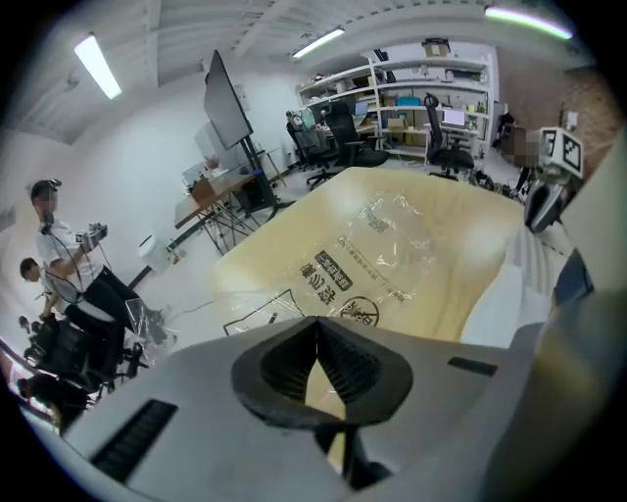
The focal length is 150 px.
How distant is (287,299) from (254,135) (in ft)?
10.575

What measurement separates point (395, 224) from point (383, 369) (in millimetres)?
250

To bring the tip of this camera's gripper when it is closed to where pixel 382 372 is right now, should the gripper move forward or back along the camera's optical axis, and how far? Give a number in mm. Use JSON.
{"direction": "back", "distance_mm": 51}

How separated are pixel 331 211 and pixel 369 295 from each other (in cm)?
21.3

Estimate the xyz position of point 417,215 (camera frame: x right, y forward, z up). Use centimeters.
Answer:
(20.4, 25.6, 6.3)

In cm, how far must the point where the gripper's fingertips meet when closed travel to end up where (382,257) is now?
14.3

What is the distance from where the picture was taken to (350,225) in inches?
11.06

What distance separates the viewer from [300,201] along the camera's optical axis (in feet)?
1.324

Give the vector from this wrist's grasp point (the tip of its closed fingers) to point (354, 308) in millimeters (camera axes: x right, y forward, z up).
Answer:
(40, 59, -21)

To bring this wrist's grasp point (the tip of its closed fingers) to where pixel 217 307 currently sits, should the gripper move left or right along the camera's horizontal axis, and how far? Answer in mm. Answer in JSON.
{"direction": "left", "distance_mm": 169}

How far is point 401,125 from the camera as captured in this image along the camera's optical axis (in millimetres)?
1905

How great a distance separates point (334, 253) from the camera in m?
0.239

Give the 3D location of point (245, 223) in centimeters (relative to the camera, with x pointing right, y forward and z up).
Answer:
(-97.7, 196.1, 33.8)

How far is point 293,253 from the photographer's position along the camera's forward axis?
261mm

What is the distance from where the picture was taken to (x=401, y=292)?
0.544 feet

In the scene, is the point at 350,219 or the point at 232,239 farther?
the point at 232,239

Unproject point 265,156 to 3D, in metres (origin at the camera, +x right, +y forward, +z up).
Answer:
(-0.976, 2.563, 1.779)

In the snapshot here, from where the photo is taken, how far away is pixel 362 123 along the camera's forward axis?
204.6cm

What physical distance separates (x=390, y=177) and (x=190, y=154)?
2.920 meters

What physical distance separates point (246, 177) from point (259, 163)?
734 millimetres

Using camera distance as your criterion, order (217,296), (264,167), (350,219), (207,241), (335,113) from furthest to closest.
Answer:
(264,167) > (207,241) > (335,113) > (350,219) > (217,296)

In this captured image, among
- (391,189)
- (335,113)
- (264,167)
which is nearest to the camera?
(391,189)

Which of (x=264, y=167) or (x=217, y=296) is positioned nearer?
(x=217, y=296)

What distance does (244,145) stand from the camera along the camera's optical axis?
55.58 inches

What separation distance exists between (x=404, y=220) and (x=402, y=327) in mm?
199

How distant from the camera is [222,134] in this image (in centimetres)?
130.2

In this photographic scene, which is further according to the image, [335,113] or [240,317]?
[335,113]
